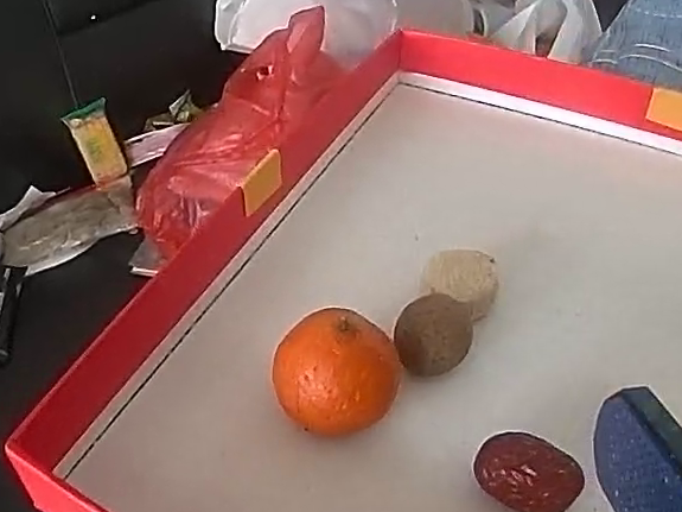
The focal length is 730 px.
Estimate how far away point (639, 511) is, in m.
0.090
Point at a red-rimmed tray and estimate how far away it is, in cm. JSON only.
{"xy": [536, 77], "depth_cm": 32.1}
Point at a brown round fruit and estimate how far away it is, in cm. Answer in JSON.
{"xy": [432, 333], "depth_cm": 19.5}
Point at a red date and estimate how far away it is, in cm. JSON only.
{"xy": [527, 475], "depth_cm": 16.0}
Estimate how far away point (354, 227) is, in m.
0.259
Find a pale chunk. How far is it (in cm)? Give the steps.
Location: (461, 282)
Edge pixels: (429, 260), (496, 294)
Apparent span = √((496 − 429)² + (294 − 260)²) = 75 px
True span ≈ 2.3 cm
Distance = focal length × true span / apparent span = 730 × 2.3 / 75 = 22.4 cm
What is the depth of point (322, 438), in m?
0.187
